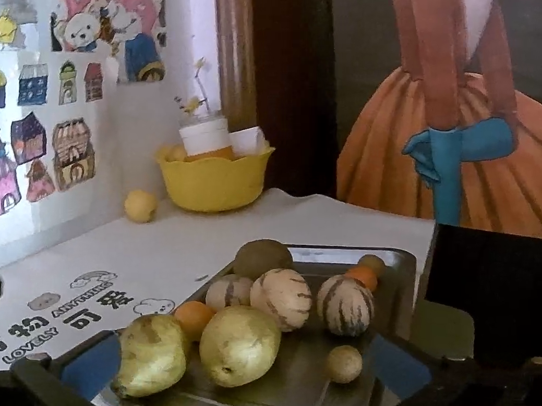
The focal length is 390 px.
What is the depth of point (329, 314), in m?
0.296
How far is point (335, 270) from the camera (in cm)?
41.9
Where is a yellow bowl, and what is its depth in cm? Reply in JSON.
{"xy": [214, 181], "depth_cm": 59.6}
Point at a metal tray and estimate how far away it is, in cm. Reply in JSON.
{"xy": [405, 283], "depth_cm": 34.8}
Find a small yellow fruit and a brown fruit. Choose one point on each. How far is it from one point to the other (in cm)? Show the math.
Small yellow fruit: pixel (141, 206), depth ≈ 60.6 cm
Brown fruit: pixel (263, 258), depth ≈ 38.0 cm
Offset in the image plane ≈ 19.9 cm
Depth offset = 60.6 - 38.0 = 22.6 cm
Straight-line distance = √(offset in the image plane² + depth offset²) = √(19.9² + 22.6²) = 30.1 cm
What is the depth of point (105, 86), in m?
0.565
